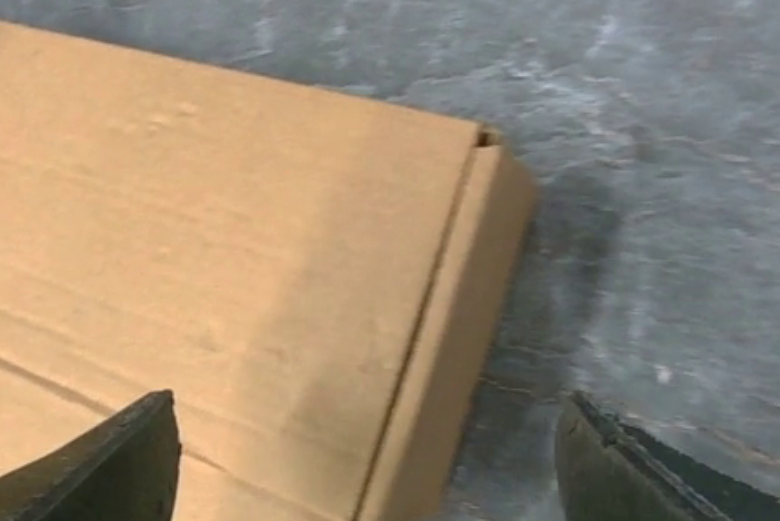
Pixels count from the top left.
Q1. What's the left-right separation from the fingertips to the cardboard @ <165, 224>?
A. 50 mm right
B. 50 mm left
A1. B.

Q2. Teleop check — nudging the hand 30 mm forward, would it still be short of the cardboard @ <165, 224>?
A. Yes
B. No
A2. A.

